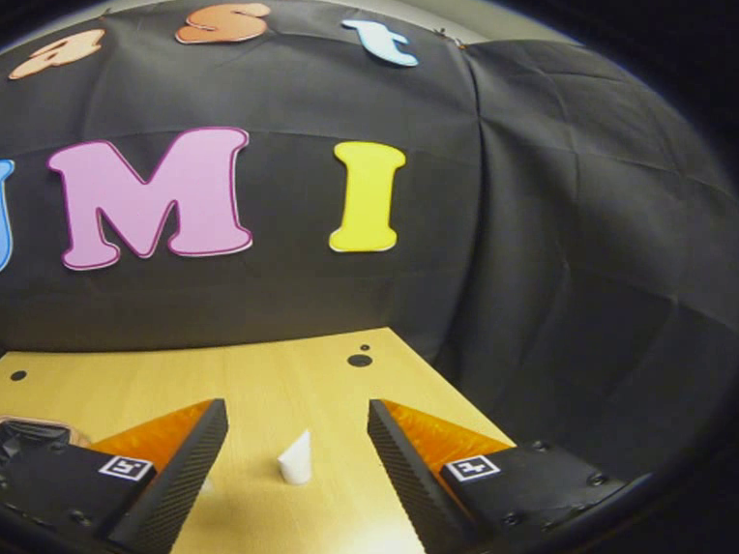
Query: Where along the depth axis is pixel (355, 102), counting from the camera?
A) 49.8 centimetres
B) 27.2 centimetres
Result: A
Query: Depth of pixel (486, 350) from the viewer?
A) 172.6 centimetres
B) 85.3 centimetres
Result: B
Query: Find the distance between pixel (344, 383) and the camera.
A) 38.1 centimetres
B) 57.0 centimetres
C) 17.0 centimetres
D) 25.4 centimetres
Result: B
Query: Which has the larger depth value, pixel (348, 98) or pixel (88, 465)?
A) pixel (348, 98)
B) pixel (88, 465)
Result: A
